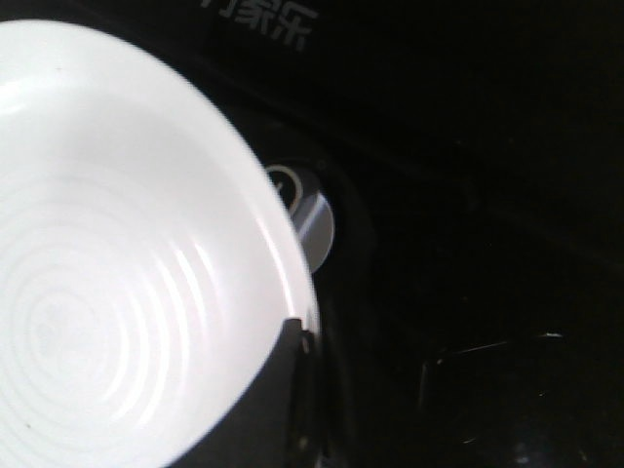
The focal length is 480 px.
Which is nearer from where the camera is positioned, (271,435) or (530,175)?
(271,435)

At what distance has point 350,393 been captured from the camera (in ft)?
0.255

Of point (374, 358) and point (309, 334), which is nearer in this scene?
point (309, 334)

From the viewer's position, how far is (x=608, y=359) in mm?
158

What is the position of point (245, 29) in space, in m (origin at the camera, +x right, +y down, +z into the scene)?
(-0.023, -0.071, 0.178)

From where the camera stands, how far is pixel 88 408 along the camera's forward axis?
0.476 ft

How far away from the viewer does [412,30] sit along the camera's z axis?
0.164 metres

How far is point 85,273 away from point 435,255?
0.374 feet

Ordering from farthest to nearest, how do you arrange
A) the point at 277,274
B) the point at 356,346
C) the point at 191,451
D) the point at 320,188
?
the point at 320,188, the point at 277,274, the point at 356,346, the point at 191,451

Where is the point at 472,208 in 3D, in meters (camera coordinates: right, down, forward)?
(0.057, -0.005, 0.167)

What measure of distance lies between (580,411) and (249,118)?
15.3 cm

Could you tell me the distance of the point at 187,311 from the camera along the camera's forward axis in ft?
0.453

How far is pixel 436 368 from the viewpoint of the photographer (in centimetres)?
17.1

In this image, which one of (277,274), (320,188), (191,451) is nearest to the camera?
(191,451)

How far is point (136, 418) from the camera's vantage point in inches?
5.61

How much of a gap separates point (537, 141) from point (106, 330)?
0.149m

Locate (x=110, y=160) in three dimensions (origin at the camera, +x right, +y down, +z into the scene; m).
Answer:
(-0.057, -0.018, 0.139)

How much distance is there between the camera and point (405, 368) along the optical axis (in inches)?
6.84

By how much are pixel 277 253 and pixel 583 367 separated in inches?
4.47

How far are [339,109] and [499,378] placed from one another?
0.109 meters

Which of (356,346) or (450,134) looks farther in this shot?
(450,134)

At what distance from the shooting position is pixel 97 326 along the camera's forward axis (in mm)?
142
